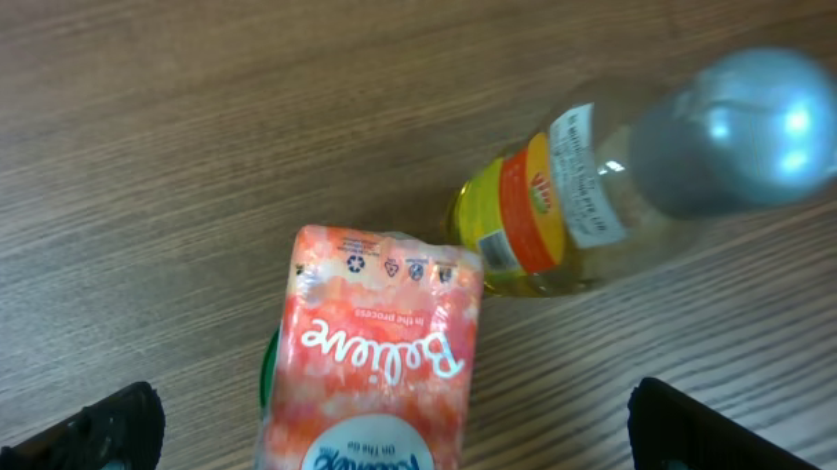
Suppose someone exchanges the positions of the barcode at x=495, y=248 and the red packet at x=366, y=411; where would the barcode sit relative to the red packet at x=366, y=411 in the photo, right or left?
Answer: left
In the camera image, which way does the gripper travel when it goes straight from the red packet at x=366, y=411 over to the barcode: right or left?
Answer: right
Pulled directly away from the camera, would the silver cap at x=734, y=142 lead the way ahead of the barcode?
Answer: no
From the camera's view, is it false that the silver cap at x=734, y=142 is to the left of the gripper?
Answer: yes
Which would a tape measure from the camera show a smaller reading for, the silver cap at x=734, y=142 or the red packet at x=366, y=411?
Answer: the silver cap
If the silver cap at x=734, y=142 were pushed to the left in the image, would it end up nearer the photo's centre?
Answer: yes
